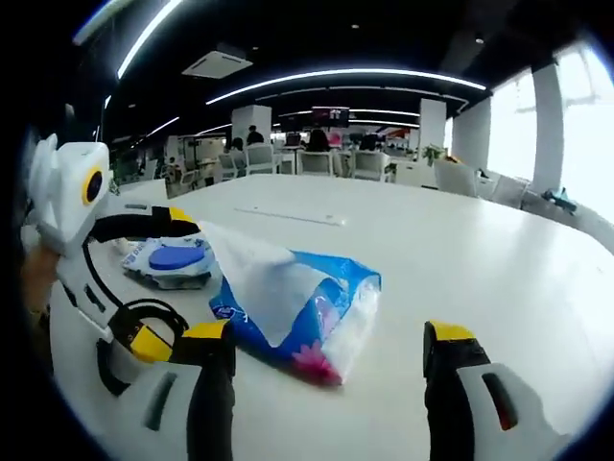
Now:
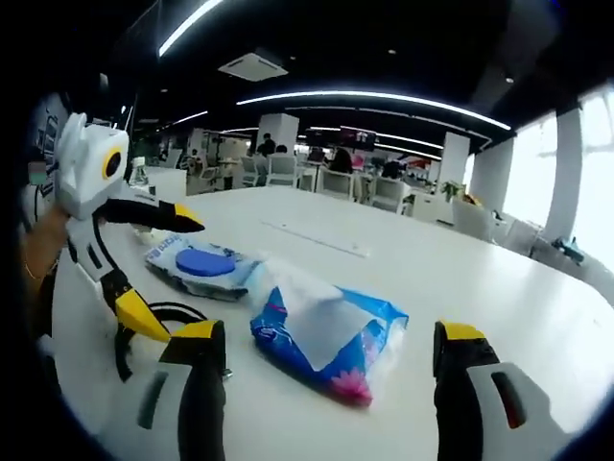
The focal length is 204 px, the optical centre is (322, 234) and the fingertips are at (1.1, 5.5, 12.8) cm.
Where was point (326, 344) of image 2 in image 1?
[281, 314]
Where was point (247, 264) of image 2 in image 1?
[212, 249]
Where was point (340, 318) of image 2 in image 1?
[291, 283]
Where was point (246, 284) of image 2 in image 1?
[209, 268]
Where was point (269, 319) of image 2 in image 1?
[225, 297]
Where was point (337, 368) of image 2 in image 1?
[296, 342]
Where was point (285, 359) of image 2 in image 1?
[244, 338]
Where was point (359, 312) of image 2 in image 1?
[312, 273]
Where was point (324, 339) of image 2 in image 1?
[278, 309]
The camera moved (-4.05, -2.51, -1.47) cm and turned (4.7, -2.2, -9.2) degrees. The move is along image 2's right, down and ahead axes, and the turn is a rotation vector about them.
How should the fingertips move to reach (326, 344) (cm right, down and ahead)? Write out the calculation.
In image 1: (281, 314)
Lens distortion: too large to triangulate
Depth ~ 14.5 cm
Right of the camera ~ 0.4 cm
Down from the camera ~ 8.7 cm
Offset = (right, down, depth) - fingertips = (0.4, 8.7, 14.5) - (1.1, 5.5, 12.8) = (-0.7, 3.2, 1.7) cm
Between the fingers? no
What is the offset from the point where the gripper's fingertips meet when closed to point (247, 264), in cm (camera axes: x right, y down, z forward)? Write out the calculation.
In image 1: (212, 249)
Lens distortion: too large to triangulate
Depth ~ 30.4 cm
Right of the camera ~ -11.7 cm
Down from the camera ~ 4.7 cm
Offset = (right, down, depth) - fingertips = (-11.7, 4.7, 30.4) - (1.1, 5.5, 12.8) = (-12.8, -0.8, 17.6) cm
Between the fingers? no
